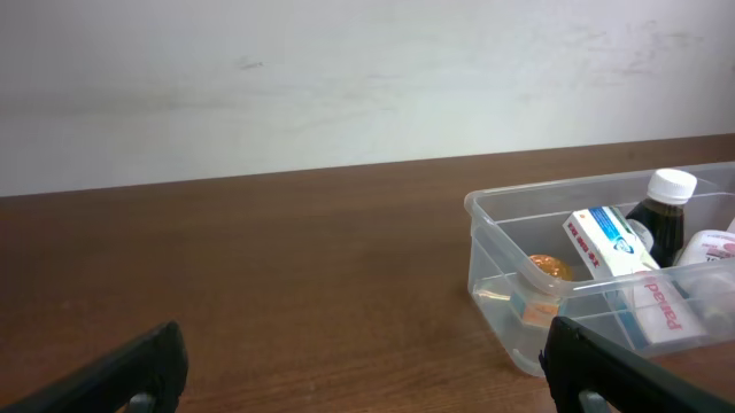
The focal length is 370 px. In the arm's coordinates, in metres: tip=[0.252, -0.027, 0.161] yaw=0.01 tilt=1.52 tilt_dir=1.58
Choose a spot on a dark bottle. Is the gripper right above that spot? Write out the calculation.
Dark bottle: at (655, 218)
Going straight down, the gripper lands: below the image
Offset right in the image ≈ 0.255 m
Offset up in the image ≈ 0.215 m
Image right, in the arm's axes = (cos(yaw), sin(yaw)) = (cos(0.01), sin(0.01)) = (1.000, 0.010)
Image up, in the arm's axes = (-sin(yaw), cos(yaw)) = (-0.010, 1.000)
Move = offset right · image right + offset up · image up = 0.255 · (1.000, 0.010) + 0.215 · (-0.010, 1.000) = (0.253, 0.218) m
Target = tip + move = (0.252, -0.027) + (0.253, 0.218) = (0.505, 0.191) m
Length of the move = √(0.253² + 0.218²) = 0.334 m
Lined up (within 0.02 m)? 0.334 ≥ 0.02, so no
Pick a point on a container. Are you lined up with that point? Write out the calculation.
Container: at (519, 213)
Going straight down, the gripper lands: below the image
Offset right in the image ≈ 0.137 m
Offset up in the image ≈ 0.225 m
Image right, in the arm's axes = (cos(yaw), sin(yaw)) = (cos(0.01), sin(0.01)) = (1.000, 0.010)
Image up, in the arm's axes = (-sin(yaw), cos(yaw)) = (-0.010, 1.000)
Move = offset right · image right + offset up · image up = 0.137 · (1.000, 0.010) + 0.225 · (-0.010, 1.000) = (0.135, 0.226) m
Target = tip + move = (0.252, -0.027) + (0.135, 0.226) = (0.387, 0.199) m
Length of the move = √(0.135² + 0.226²) = 0.263 m
Lined up (within 0.02 m)? 0.263 ≥ 0.02, so no
